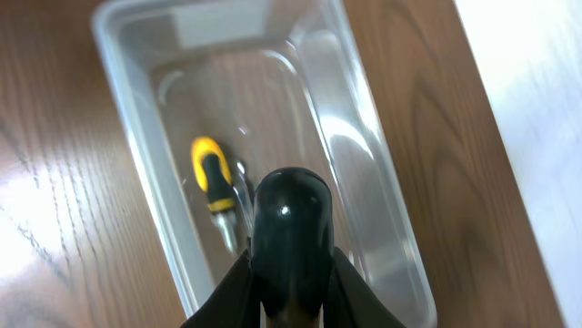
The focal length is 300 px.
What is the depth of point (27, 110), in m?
0.265
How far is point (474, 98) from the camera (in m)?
0.397
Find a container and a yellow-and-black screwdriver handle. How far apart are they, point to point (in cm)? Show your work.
Container: pixel (235, 71), depth ≈ 31.6 cm
Yellow-and-black screwdriver handle: pixel (209, 159), depth ≈ 27.5 cm
Offset in the image plane ≈ 9.6 cm
Depth offset = 31.6 - 27.5 = 4.1 cm
Distance = sqrt(offset in the image plane^2 + depth offset^2) = sqrt(9.6^2 + 4.1^2) = 10.4 cm
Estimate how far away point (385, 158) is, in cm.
35.7
